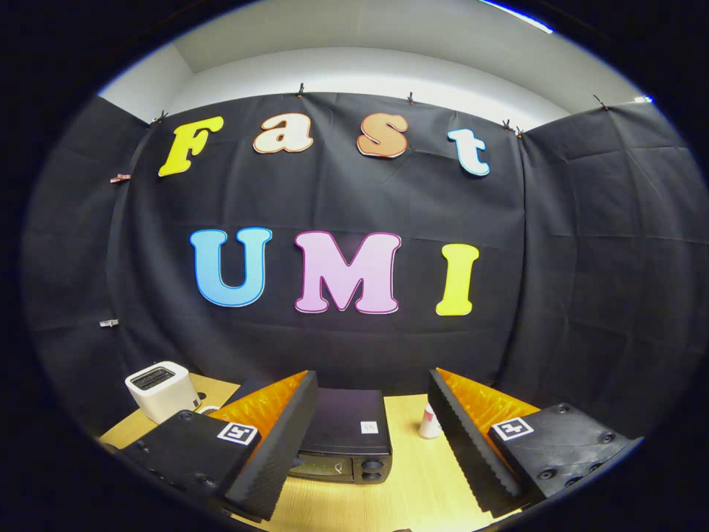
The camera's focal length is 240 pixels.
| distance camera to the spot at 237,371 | 78.6 cm |
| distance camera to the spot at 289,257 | 81.0 cm |
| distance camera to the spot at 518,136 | 88.6 cm |
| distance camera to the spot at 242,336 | 79.1 cm |
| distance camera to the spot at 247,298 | 79.5 cm |
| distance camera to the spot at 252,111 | 79.4 cm |
